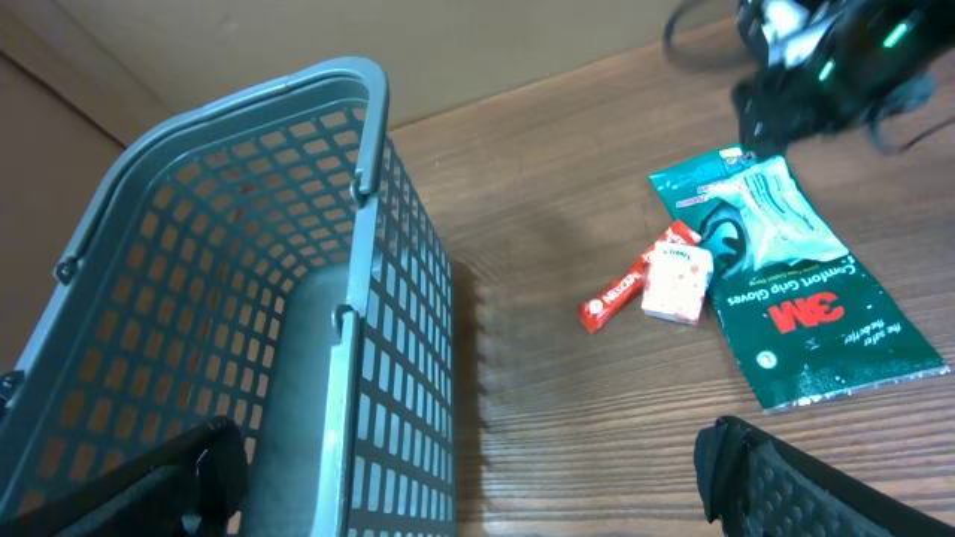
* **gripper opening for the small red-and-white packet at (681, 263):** 55 mm
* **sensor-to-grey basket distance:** 585 mm
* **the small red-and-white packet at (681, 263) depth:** 481 mm
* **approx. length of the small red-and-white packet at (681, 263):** 79 mm
